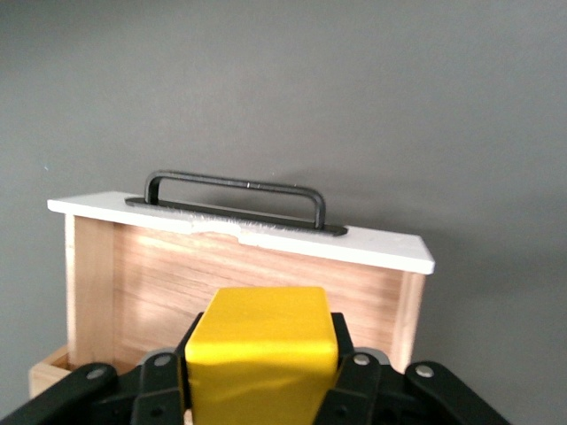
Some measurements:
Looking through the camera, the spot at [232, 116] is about 0.423 m away.
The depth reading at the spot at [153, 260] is 0.353 m.
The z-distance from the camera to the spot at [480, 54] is 0.351 m.
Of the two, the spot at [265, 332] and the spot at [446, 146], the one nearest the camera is the spot at [265, 332].
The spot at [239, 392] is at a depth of 0.110 m.
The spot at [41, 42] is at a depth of 0.457 m.
